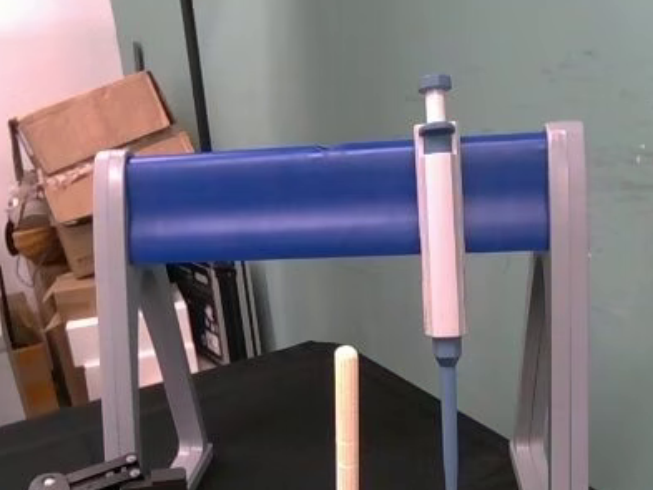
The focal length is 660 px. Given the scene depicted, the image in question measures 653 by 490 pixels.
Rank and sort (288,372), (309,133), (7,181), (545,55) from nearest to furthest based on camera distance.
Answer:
(288,372) → (545,55) → (309,133) → (7,181)

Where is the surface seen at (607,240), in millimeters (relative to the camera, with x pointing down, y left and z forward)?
(-5, -324, 768)

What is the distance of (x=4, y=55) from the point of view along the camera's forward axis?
2322mm

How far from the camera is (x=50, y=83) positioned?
2409 mm

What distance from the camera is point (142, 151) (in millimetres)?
1715

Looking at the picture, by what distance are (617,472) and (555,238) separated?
574 mm

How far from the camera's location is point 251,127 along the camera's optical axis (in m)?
1.571

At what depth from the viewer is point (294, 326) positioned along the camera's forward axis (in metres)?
1.608

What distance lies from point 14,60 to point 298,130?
58.38 inches

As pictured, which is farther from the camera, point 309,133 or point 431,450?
point 309,133

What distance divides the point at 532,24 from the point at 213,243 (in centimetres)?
57.4

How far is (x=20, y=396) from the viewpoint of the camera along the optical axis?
1.156 meters

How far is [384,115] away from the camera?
1107mm

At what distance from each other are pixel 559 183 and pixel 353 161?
118mm

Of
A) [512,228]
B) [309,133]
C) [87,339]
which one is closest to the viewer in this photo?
[512,228]

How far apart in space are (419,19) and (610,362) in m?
0.549

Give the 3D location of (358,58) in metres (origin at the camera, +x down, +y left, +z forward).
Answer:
(-0.312, -0.052, 1.141)

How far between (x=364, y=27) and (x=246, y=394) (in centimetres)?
68.4

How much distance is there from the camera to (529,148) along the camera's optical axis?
387mm

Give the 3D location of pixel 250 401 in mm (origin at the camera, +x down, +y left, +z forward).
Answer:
(161, 79, 661)

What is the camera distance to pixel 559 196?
378 millimetres

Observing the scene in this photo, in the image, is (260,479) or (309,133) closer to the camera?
(260,479)
